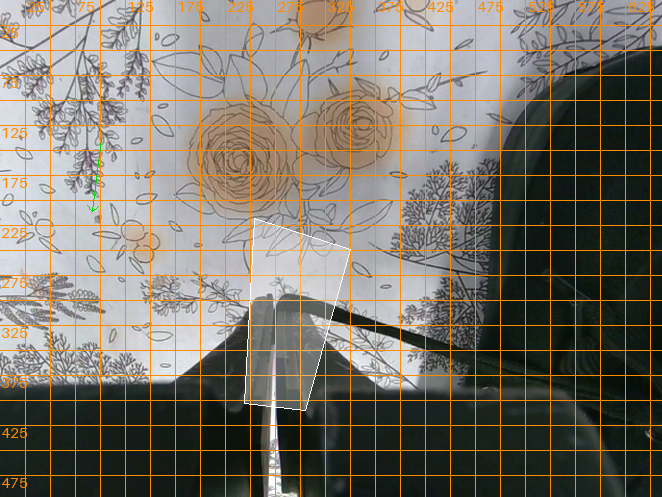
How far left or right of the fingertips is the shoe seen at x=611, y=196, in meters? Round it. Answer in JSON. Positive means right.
{"right_m": 0.08}

